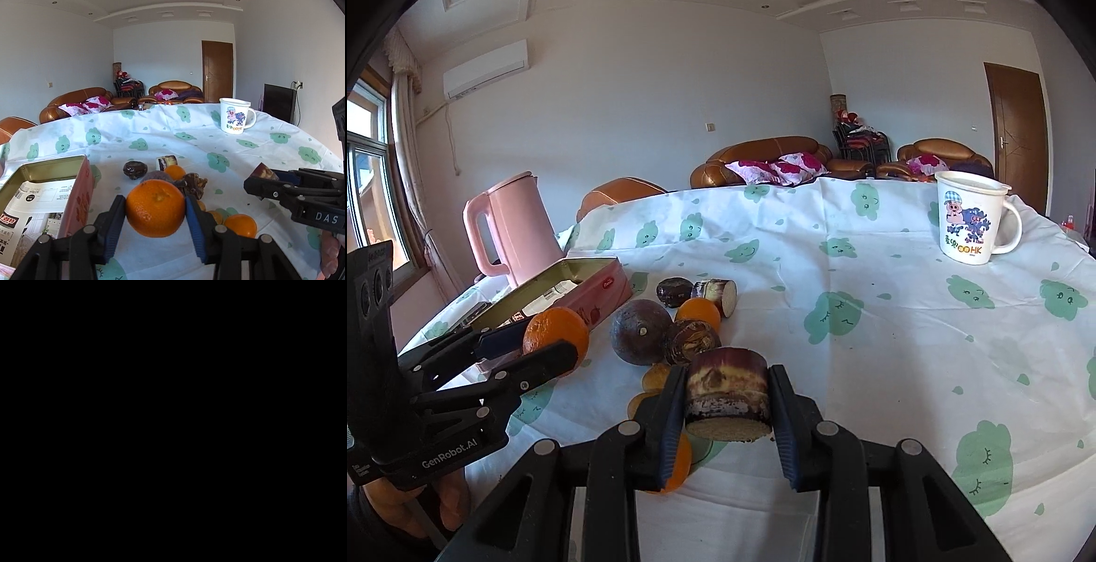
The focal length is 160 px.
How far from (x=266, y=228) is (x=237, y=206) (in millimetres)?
52

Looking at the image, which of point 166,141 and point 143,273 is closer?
point 143,273

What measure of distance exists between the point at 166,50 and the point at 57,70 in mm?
2957

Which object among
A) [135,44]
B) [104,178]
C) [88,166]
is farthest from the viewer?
[135,44]

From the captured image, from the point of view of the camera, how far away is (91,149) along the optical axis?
1.130 ft

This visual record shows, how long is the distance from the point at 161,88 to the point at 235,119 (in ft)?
12.687

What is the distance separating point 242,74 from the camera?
3723 mm

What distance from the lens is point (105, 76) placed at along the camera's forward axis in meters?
3.938

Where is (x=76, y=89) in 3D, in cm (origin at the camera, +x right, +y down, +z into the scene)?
(-203.0, -117.3, 287.2)

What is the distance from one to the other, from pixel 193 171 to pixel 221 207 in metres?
0.090

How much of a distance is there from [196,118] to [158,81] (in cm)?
423.7

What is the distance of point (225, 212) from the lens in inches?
7.08

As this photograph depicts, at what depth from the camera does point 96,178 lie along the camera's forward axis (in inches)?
9.64

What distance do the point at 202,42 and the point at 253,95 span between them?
204.7cm

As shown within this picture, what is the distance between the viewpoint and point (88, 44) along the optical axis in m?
2.998

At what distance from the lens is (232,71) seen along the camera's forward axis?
408.7 cm

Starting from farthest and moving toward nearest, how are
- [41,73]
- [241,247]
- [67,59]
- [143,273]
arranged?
[67,59], [41,73], [143,273], [241,247]

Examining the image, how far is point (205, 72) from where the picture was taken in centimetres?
419.7

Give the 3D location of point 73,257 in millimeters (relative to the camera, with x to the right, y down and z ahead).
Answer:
(-41, 49, 43)

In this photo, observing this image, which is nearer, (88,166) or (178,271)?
(178,271)

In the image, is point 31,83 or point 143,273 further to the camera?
point 31,83

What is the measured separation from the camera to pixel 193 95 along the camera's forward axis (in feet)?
12.393

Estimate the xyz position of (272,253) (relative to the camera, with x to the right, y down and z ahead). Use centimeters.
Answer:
(5.0, 5.1, 5.0)
